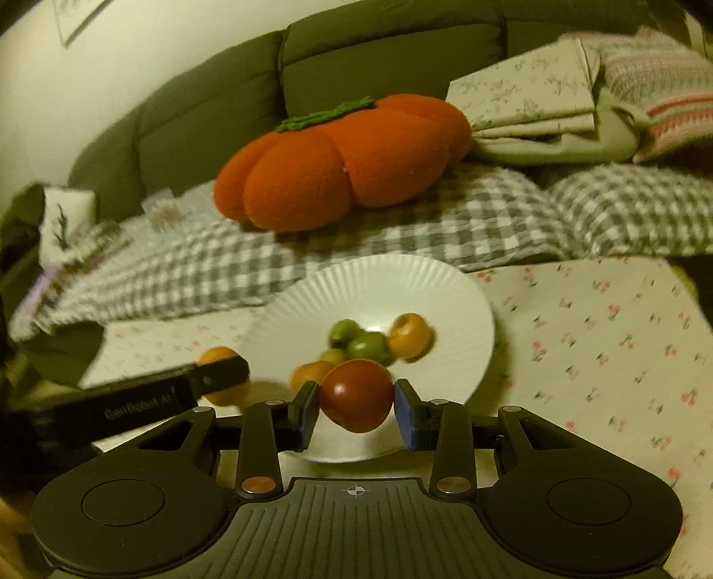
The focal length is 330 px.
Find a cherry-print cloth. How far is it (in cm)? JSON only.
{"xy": [605, 346], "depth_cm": 21.5}
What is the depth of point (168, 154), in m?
0.850
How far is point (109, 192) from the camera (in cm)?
91.2
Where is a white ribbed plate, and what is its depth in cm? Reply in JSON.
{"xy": [370, 290], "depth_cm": 32.0}
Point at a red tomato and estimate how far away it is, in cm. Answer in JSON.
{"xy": [357, 390], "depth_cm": 12.6}
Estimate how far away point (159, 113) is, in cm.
82.6
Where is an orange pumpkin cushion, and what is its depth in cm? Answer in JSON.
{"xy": [301, 177], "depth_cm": 32.2}
